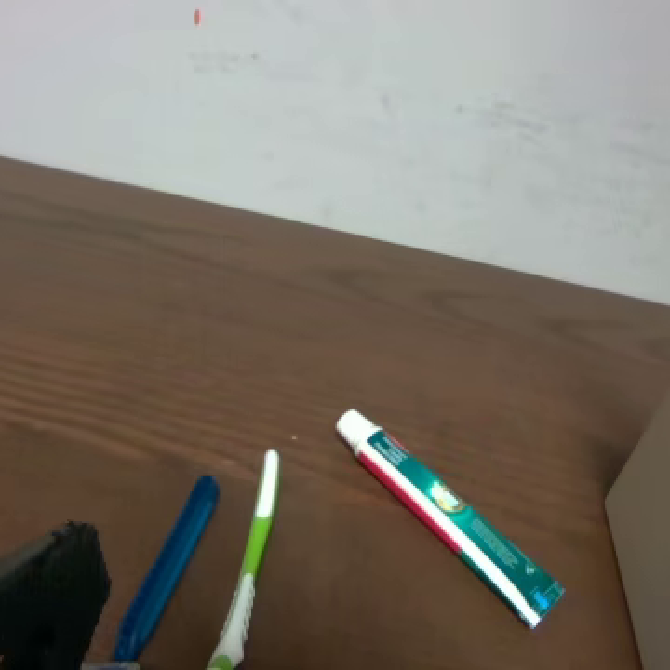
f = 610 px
Was the camera aimed too far left to have the toothpaste tube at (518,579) centred? -> yes
Of the toothpaste tube or the white cap at (354,427), which would a right-moving sweep hit last? -> the toothpaste tube
